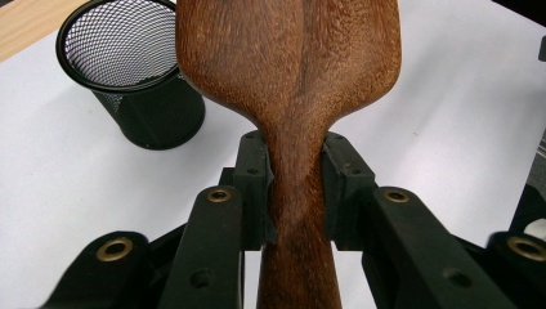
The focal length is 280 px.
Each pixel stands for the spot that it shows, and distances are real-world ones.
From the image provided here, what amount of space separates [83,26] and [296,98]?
0.661 feet

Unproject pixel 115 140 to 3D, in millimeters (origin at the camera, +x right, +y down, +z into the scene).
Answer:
(-150, -13, 263)

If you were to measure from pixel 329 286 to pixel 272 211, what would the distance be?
0.026 m

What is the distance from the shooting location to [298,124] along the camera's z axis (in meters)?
0.081

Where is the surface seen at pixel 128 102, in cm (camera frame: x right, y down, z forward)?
(-10.0, -3.6, 19.2)

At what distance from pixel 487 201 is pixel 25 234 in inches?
16.49

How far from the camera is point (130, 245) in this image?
60 millimetres

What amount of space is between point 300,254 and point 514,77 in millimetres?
419

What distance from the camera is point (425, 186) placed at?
10.96 inches

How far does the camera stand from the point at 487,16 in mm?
389

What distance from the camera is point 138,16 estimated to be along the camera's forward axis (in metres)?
0.218

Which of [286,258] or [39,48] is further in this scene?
[39,48]

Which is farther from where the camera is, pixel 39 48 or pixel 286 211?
pixel 39 48

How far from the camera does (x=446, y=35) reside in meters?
0.366

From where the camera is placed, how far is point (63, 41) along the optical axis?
185mm

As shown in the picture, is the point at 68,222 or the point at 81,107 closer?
the point at 68,222

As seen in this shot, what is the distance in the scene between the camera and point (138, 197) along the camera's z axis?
245mm

